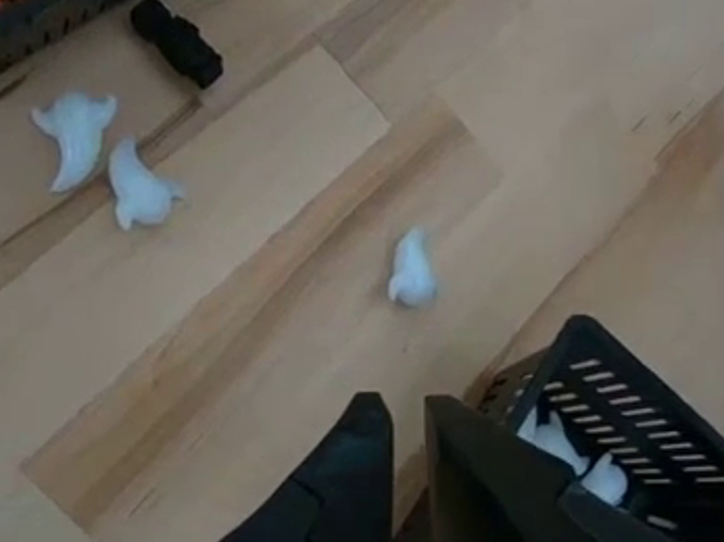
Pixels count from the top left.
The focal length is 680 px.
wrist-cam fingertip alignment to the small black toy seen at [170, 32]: left 3 inches / up 3 inches
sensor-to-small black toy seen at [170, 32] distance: 9 inches
